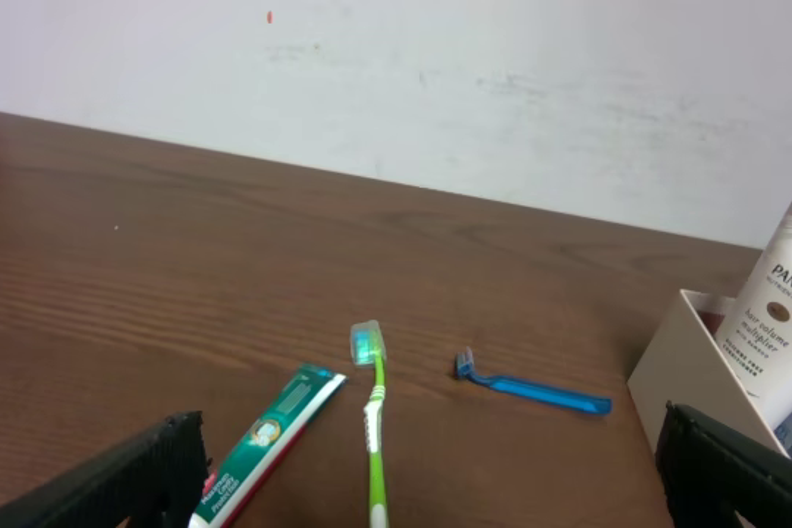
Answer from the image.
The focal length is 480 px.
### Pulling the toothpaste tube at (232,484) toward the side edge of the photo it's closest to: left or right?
Left

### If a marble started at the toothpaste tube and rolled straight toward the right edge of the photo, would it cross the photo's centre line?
Yes

